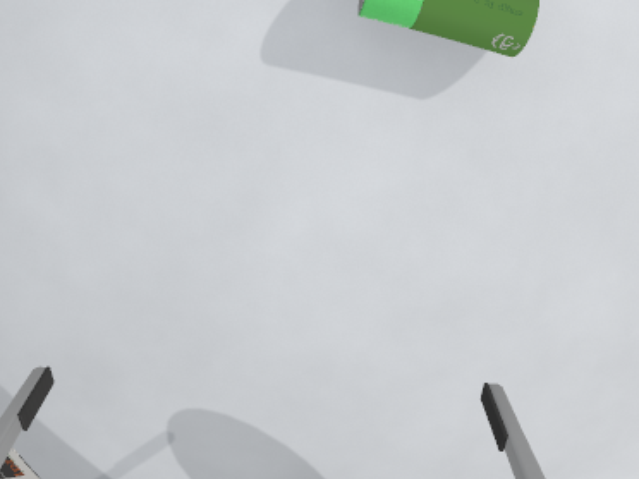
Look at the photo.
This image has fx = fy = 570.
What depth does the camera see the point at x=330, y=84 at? Somewhere near 0.180 meters.
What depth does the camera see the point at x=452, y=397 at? Somewhere near 0.239 meters.
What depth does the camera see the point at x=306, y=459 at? Somewhere near 0.255 meters.
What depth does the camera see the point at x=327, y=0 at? Somewhere near 0.168 meters.
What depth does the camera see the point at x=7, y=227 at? Somewhere near 0.203 meters.
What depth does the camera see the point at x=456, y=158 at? Somewhere near 0.191 meters.
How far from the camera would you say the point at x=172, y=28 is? The point at x=172, y=28 sits about 0.172 meters away.
